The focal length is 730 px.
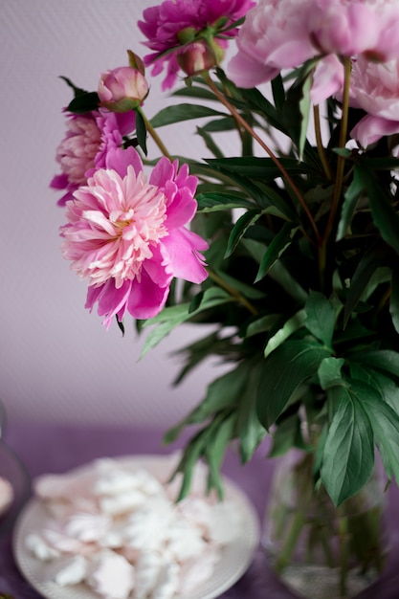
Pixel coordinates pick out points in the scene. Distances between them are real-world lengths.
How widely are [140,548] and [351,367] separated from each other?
267 millimetres

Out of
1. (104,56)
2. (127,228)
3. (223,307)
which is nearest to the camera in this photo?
(127,228)

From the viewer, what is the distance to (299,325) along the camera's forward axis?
1.65ft

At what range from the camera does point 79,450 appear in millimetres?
861

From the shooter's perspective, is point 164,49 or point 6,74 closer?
point 164,49

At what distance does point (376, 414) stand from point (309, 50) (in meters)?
0.22

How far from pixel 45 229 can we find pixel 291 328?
1.51 ft

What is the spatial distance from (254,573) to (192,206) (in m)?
0.42

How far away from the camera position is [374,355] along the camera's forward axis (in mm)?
479

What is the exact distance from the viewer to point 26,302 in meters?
0.92

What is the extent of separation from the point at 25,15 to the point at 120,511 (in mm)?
516

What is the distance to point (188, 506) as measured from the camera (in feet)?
2.26

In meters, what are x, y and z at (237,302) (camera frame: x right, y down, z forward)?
(0.03, 0.00, 0.58)

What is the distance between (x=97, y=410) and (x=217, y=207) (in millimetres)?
610

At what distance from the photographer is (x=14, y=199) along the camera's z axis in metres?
0.85

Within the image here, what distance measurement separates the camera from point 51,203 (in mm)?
855

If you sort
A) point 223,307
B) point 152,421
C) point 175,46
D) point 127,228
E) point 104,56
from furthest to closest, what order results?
point 152,421
point 104,56
point 223,307
point 175,46
point 127,228

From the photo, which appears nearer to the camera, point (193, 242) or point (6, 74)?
point (193, 242)

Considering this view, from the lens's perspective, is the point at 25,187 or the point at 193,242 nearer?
the point at 193,242

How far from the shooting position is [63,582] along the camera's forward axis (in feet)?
2.02

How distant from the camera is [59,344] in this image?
0.94 meters

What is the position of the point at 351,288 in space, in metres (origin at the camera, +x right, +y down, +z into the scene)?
(0.09, -0.01, 0.42)

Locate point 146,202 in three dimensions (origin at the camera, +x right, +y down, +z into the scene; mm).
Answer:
(-29, -53, 398)
